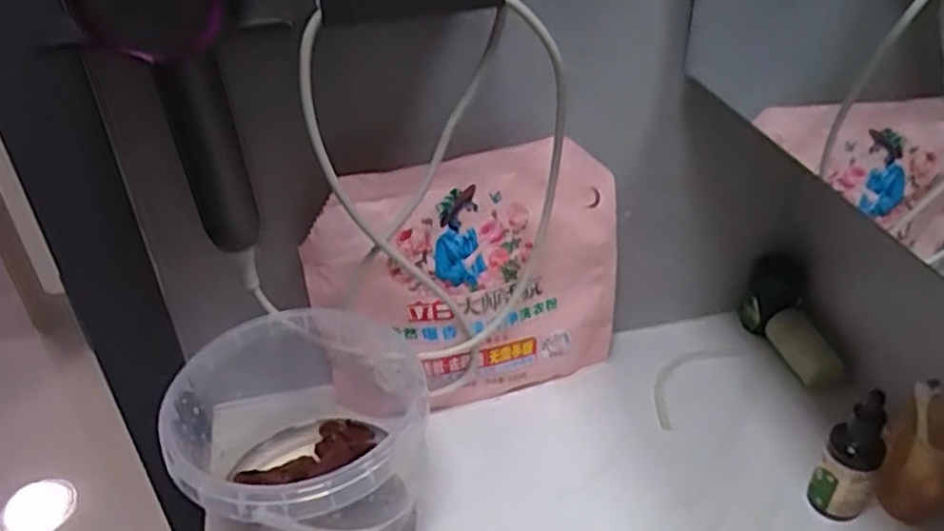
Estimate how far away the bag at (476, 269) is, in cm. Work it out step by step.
Opposite edges: (303, 273), (616, 273)
Physical size ~ 25.0 cm
Apparent size = 616 - 303 = 313 px
Focal length ~ 750 px
Distance from the camera = focal length * physical size / apparent size = 750 * 25.0 / 313 = 59.9 cm
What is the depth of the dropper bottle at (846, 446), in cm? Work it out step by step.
Opposite edges: (880, 389), (826, 518)
Physical size ~ 9.7 cm
Apparent size = sqrt((880 - 826)**2 + (518 - 389)**2) = 140 px
Distance from the camera = focal length * physical size / apparent size = 750 * 9.7 / 140 = 52.0 cm
